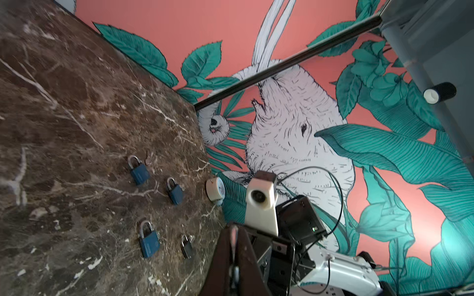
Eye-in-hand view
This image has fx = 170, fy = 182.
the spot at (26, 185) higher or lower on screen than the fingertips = higher
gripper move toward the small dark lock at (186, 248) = left: 5 inches, down: 13 inches and forward: 8 inches
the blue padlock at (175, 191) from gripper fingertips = 16 inches
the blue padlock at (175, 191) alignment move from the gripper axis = left: 6 inches and down: 9 inches
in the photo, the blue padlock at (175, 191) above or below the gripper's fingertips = above
